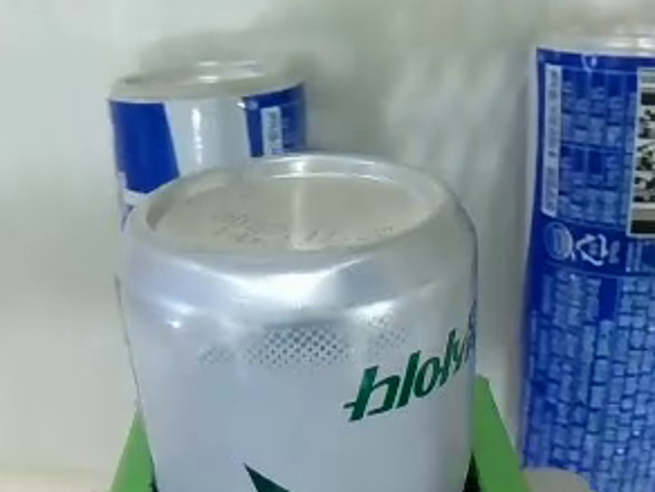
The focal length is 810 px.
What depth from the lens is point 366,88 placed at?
0.759 ft

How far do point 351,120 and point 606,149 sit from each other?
79 mm

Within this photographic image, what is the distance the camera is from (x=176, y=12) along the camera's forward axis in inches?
9.03

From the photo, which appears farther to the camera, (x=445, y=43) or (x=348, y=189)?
(x=445, y=43)

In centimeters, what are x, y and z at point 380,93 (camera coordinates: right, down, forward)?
(1.5, -4.4, 23.1)

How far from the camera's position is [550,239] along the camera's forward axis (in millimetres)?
199

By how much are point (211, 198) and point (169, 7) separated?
0.129 metres

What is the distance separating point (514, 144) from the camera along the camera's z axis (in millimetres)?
232

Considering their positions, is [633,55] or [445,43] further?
[445,43]

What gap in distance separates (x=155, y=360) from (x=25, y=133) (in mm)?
167

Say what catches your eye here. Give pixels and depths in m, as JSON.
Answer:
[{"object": "green can", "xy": [303, 383], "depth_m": 0.099}]

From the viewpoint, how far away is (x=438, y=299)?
0.340 feet

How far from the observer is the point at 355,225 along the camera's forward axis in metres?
0.112

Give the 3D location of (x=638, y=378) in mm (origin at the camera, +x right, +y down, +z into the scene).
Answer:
(81, 34, 199)

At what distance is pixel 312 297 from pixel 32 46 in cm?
18.1

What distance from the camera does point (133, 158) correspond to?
0.639 ft

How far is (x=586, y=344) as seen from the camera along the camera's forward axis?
19.9 cm

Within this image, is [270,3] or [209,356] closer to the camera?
[209,356]
